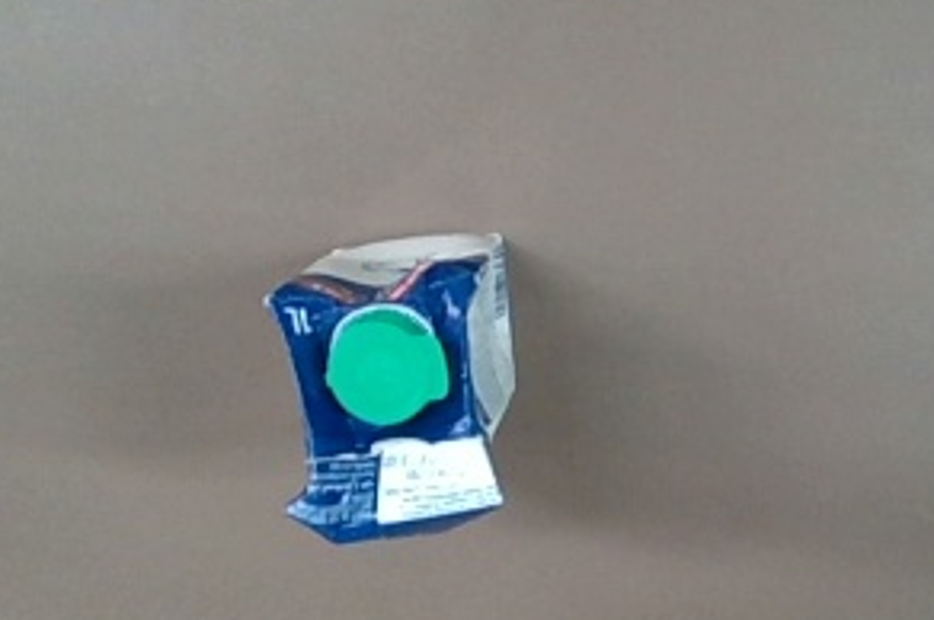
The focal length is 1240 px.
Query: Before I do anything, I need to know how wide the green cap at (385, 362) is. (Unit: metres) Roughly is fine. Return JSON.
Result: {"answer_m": 0.03}
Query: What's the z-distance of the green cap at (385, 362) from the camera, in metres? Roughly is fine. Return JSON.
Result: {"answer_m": 0.35}
